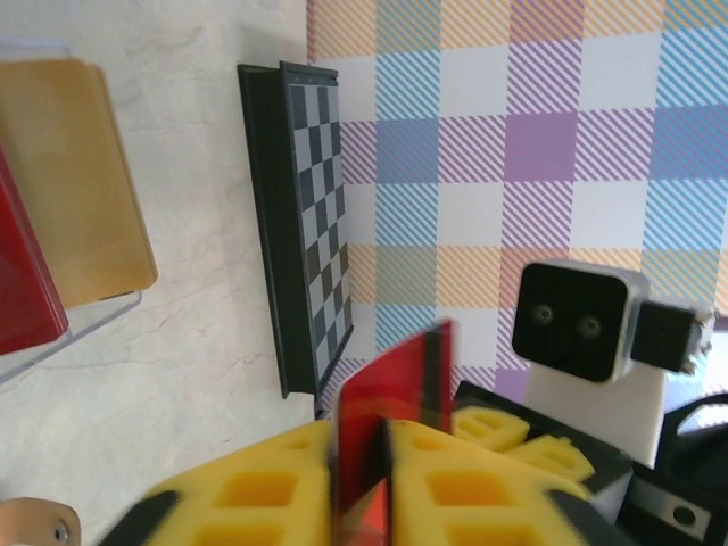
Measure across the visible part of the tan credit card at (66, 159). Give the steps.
True size ≈ 8.5 cm
Edge pixels: (39, 60), (104, 298)
Apparent size = √((104 - 39)² + (298 - 60)²) = 247 px
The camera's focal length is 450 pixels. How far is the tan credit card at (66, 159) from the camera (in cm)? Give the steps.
Distance = focal length · true size / apparent size = 450 · 8.5 / 247 = 15.5 cm
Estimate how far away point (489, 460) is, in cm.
7.1
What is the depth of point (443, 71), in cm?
59.7
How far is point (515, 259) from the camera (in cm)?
61.4
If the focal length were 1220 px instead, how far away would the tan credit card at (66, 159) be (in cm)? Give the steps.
Distance = focal length · true size / apparent size = 1220 · 8.5 / 247 = 42.0 cm
